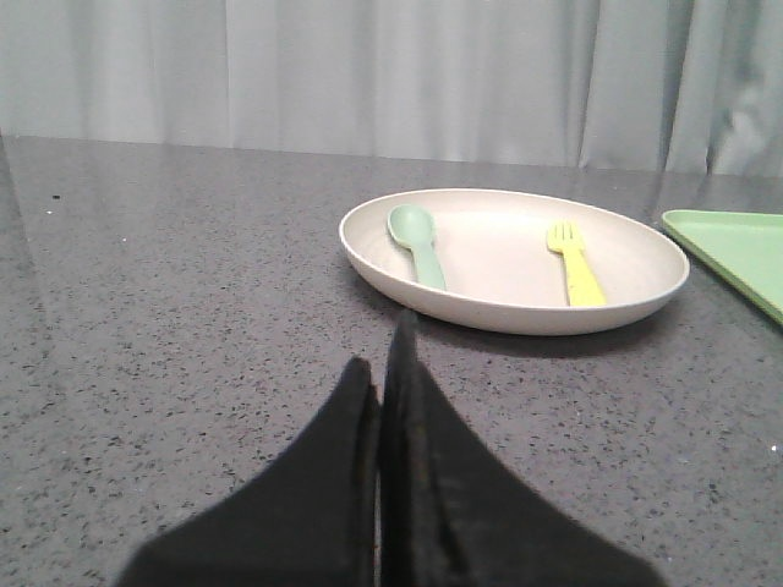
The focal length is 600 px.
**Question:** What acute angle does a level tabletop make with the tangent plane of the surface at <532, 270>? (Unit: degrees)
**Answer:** 3 deg

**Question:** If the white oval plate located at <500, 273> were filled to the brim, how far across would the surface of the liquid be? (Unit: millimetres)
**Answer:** 214 millimetres

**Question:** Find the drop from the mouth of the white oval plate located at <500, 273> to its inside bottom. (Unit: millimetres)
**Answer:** 29 millimetres

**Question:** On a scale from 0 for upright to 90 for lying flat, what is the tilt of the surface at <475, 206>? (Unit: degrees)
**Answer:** 41 deg

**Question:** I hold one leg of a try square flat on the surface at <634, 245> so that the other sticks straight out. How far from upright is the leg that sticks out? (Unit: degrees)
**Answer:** 54 deg

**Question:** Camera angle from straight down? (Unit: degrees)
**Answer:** 65 deg

